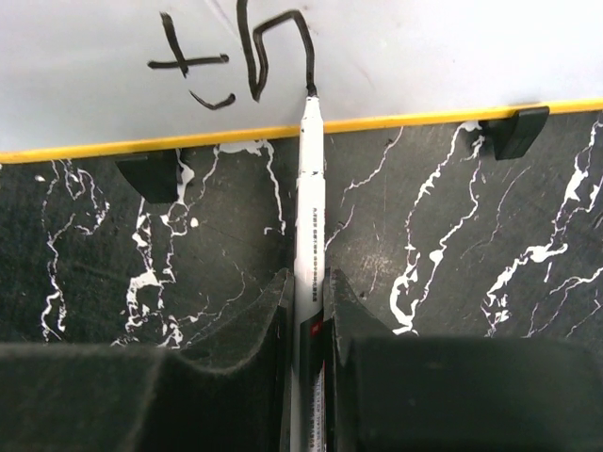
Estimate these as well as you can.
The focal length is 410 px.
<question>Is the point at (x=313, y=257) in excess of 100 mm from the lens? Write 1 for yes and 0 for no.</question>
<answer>1</answer>
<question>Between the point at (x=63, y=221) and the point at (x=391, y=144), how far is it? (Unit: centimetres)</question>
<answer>Around 16 cm.</answer>
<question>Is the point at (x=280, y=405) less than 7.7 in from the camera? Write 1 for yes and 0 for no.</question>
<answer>1</answer>
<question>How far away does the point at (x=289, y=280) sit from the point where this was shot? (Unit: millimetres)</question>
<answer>Around 134 mm.</answer>
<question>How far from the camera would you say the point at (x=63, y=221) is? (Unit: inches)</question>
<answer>Around 8 in.</answer>
